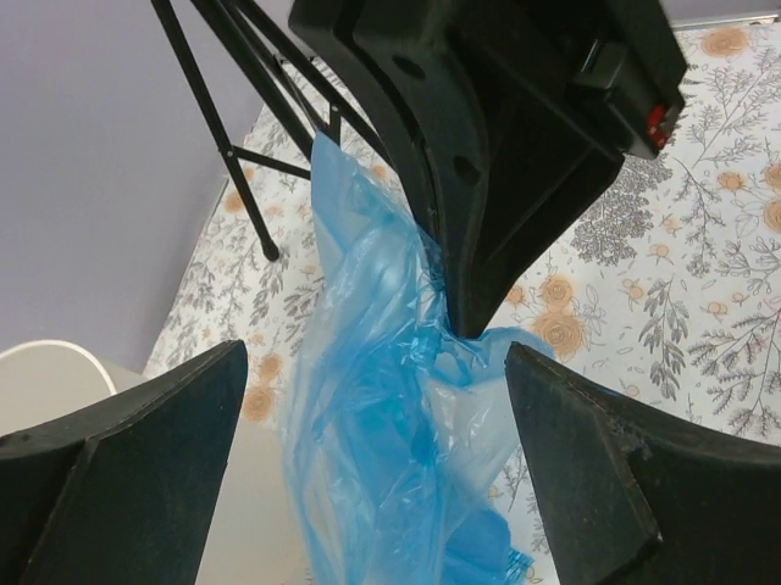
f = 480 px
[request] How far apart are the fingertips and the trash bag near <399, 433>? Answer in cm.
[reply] 4.2 cm
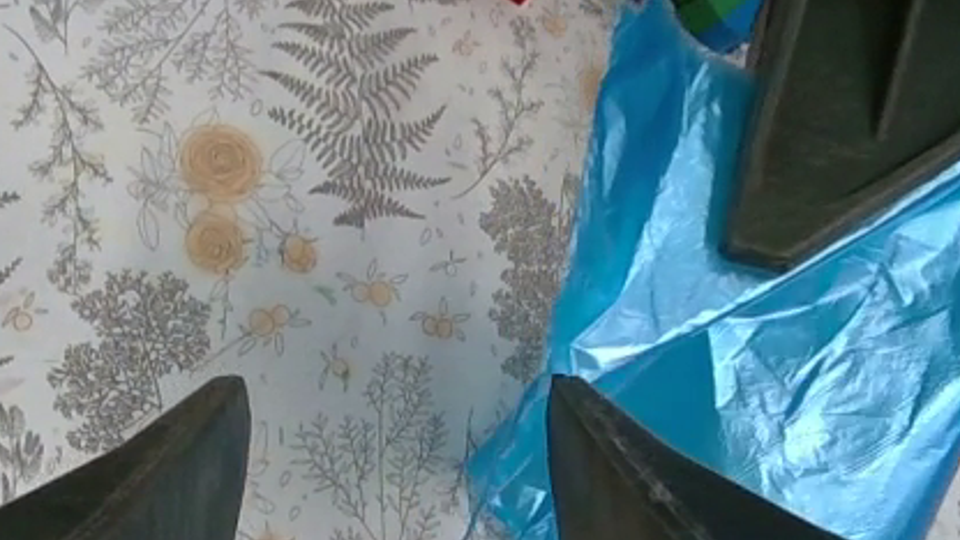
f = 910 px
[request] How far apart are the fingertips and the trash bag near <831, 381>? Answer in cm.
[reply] 9.0 cm
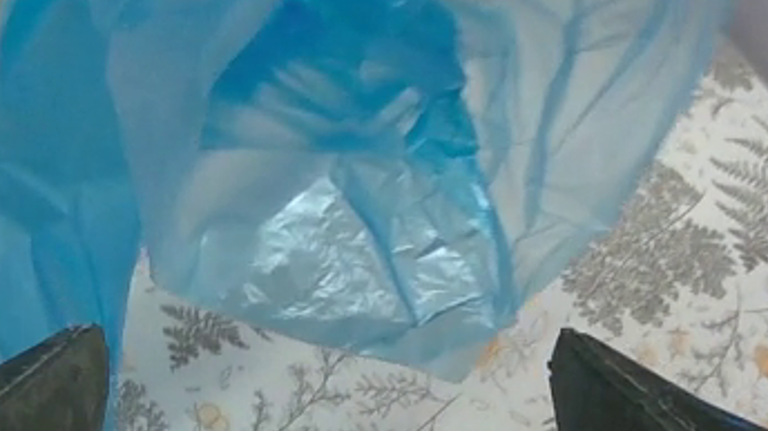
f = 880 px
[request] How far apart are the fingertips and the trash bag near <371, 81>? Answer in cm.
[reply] 10.2 cm
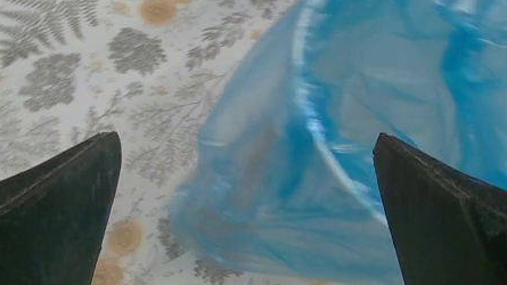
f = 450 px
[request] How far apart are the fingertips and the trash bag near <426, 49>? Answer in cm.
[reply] 19.8 cm
